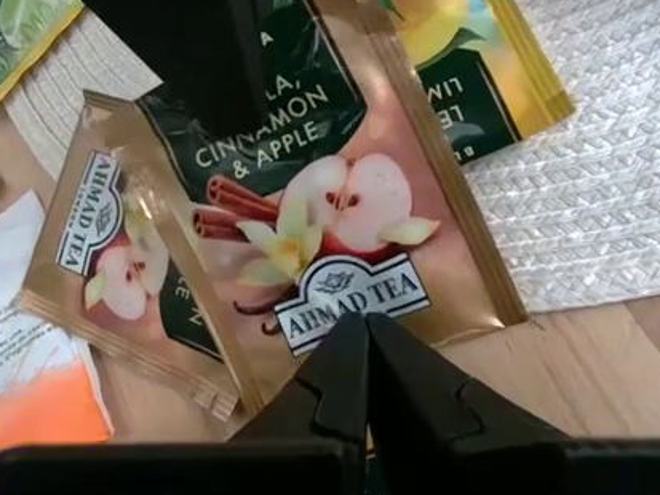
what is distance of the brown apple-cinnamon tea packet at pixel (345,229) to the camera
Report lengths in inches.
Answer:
I'd estimate 4.4 in.
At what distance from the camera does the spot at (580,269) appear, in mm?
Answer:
It's 102 mm away.
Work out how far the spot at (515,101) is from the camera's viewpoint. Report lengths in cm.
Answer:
11.3 cm.
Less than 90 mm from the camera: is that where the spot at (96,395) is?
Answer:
No
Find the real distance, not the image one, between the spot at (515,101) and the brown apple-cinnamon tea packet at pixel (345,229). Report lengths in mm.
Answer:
Best guess: 46 mm.
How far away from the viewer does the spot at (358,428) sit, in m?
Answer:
Estimated at 0.060 m.
